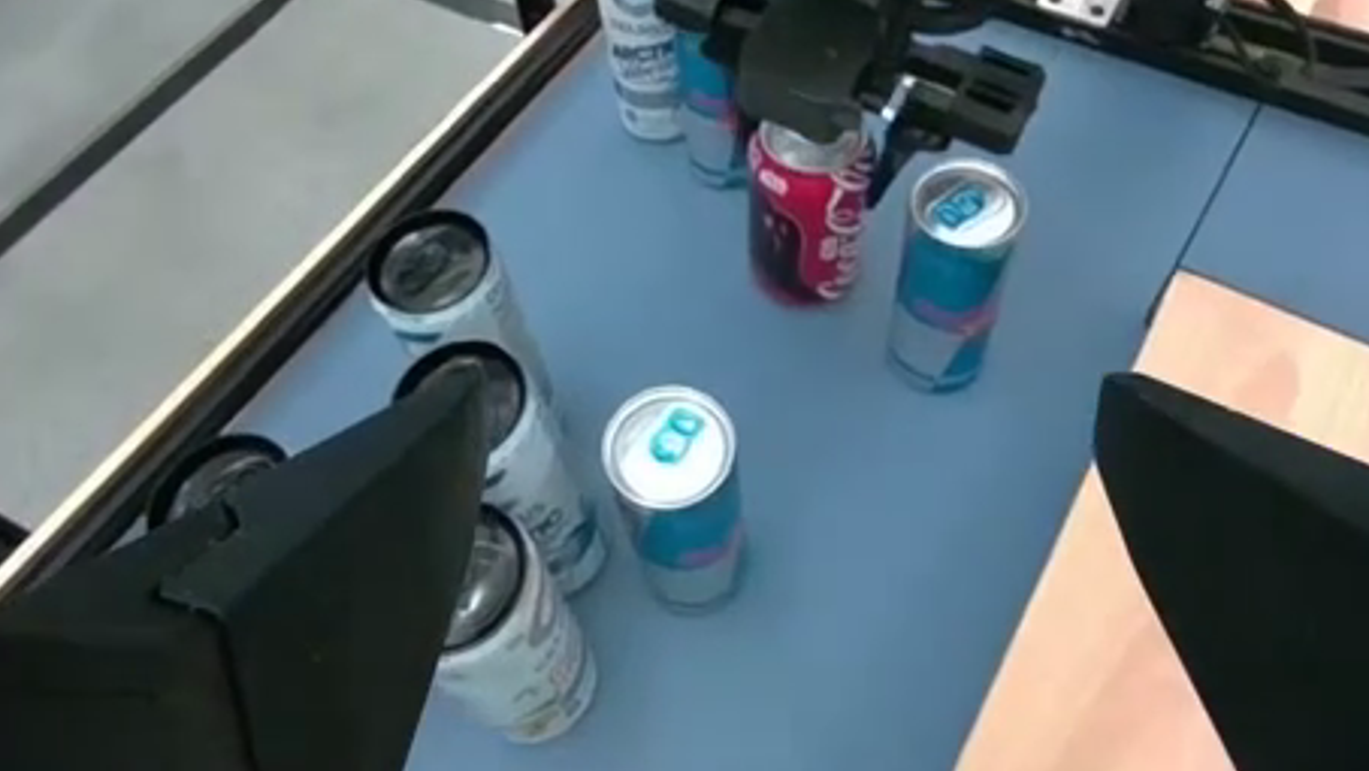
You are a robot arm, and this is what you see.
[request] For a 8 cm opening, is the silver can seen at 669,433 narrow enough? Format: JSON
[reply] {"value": true}
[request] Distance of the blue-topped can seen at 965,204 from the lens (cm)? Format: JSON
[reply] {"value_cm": 44.4}
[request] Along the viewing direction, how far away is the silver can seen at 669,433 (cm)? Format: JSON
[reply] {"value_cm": 38.3}
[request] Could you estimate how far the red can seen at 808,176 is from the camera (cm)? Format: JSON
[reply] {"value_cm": 47.8}
